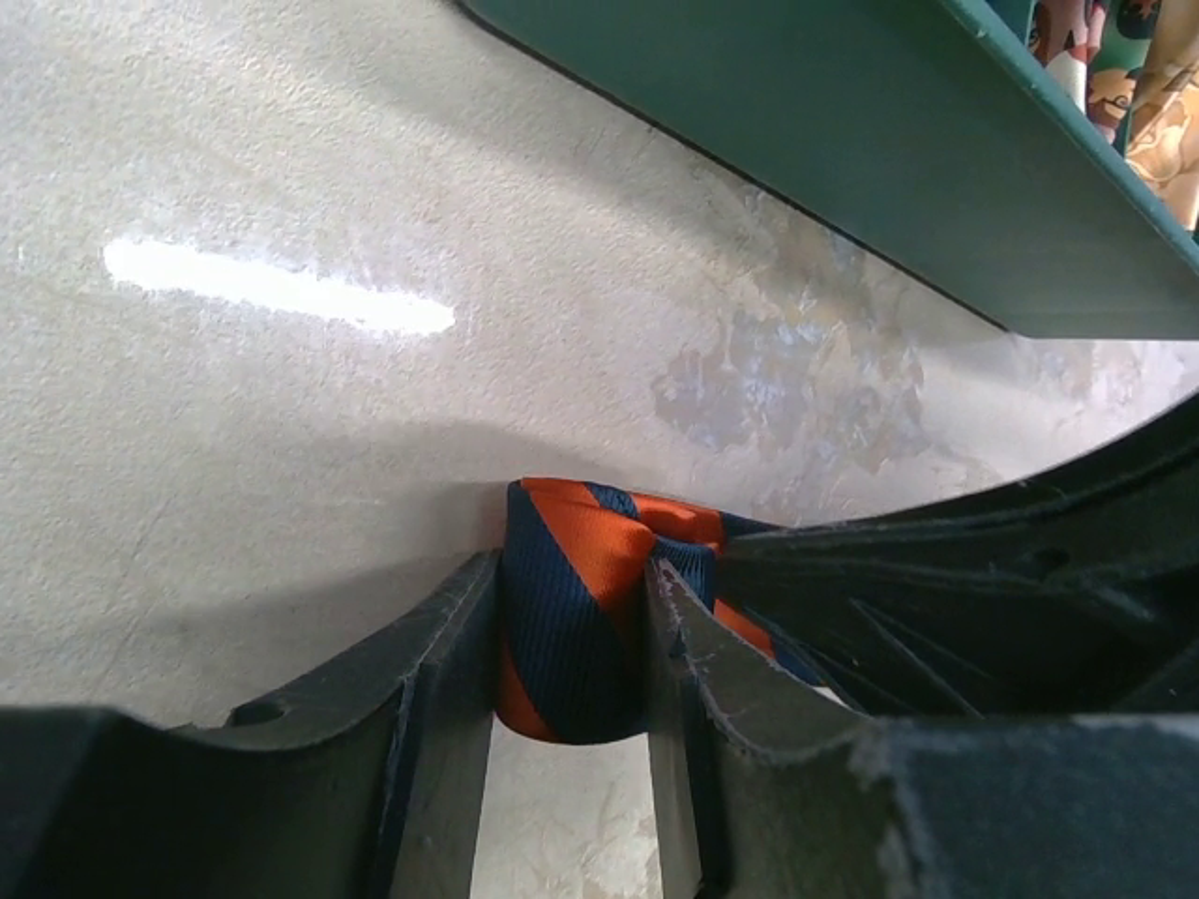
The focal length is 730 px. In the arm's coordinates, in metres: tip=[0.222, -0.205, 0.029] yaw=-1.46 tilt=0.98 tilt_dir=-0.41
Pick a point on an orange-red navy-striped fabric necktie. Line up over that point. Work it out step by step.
Orange-red navy-striped fabric necktie: pixel (581, 542)
Going straight down, the gripper lands at: (571, 576)
Gap right in the picture ≈ -0.011 m
Gap up in the picture ≈ 0.010 m
Picture right, in the arm's axes = (cos(yaw), sin(yaw)) = (cos(-1.46), sin(-1.46)) = (0.111, -0.994)
Picture up, in the arm's axes = (-sin(yaw), cos(yaw)) = (0.994, 0.111)
Move = gap right × picture right + gap up × picture up = -0.011 × (0.111, -0.994) + 0.010 × (0.994, 0.111) = (0.009, 0.012) m
New position = tip + move = (0.222, -0.205) + (0.009, 0.012) = (0.231, -0.193) m
Length of the move = √(0.009² + 0.012²) = 0.015 m
Lined up already (within 0.02 m)? 0.015 < 0.02, so yes
